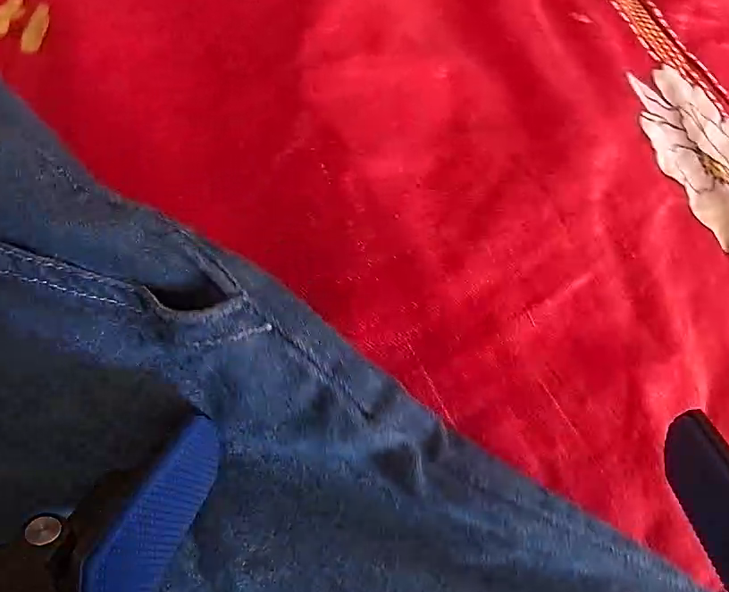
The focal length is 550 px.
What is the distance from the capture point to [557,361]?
4.62 inches

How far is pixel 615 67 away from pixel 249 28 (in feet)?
0.438

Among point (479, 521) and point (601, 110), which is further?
point (601, 110)

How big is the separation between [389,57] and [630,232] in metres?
0.081

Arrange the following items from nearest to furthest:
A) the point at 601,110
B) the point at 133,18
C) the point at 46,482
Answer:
1. the point at 46,482
2. the point at 133,18
3. the point at 601,110

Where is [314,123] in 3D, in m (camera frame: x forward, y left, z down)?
(0.127, 0.012, -0.041)

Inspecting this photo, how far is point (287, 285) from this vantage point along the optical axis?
0.371ft

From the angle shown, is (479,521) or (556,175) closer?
(479,521)

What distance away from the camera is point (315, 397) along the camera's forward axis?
0.105m

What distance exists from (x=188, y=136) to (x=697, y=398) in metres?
0.143

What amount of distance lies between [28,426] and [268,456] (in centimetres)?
4.9

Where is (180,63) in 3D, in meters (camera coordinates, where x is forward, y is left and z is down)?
(0.132, 0.051, -0.061)

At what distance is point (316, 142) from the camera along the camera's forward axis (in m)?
0.125

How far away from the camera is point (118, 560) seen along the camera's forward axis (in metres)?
0.069

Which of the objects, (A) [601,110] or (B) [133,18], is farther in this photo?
(A) [601,110]

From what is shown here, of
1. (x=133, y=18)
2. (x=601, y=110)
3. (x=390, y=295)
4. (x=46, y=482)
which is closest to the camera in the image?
(x=46, y=482)

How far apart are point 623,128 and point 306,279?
117mm

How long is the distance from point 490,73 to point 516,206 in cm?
4.6

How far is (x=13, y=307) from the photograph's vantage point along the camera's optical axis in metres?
0.098

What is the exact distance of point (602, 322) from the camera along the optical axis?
4.85 inches

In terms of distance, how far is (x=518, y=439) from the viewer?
0.109 m

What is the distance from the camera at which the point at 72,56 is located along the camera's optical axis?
13.0 centimetres

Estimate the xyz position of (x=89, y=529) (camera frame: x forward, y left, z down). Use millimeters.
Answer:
(69, 42, 35)
